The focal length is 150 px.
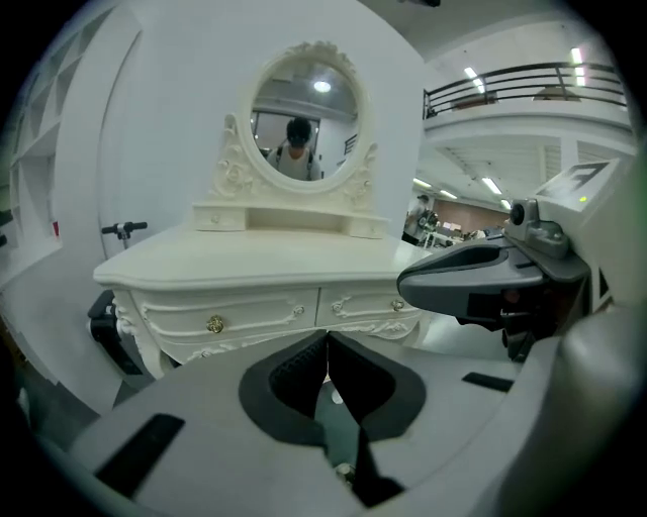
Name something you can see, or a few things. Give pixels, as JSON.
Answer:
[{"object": "oval mirror", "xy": [303, 120]}]

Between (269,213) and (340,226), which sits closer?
(269,213)

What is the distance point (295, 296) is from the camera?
282mm

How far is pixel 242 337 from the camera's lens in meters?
0.274

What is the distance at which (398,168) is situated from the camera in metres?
0.667

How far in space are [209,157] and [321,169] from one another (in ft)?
1.412

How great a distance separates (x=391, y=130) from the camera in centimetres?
57.1

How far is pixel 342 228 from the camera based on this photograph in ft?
1.973

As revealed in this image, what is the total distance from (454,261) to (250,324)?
33.1 cm

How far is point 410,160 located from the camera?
0.679 metres

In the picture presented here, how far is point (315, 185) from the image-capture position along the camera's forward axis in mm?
559

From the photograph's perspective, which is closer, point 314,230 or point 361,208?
point 314,230

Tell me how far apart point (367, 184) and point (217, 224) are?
1.967 ft

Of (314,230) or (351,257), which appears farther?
(314,230)

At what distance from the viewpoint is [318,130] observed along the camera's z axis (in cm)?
50.9

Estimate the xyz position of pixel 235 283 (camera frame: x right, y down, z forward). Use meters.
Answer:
(-0.137, 0.038, 0.210)

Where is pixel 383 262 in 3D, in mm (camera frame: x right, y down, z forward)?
(145, 10, 366)

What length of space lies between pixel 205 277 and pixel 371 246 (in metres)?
0.442
